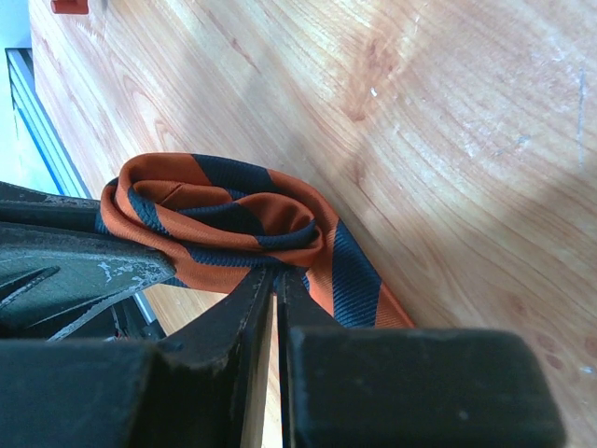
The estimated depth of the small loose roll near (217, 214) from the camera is 0.132 m.
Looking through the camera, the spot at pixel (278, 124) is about 0.155 m away.
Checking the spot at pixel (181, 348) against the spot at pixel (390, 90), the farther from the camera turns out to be the spot at pixel (390, 90).
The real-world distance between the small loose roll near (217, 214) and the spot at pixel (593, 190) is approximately 0.102 m.
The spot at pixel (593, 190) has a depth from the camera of 0.088 m.
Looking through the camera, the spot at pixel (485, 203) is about 0.106 m away.
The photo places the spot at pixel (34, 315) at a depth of 0.140 m.
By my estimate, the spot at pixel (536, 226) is 0.099 m from the camera.
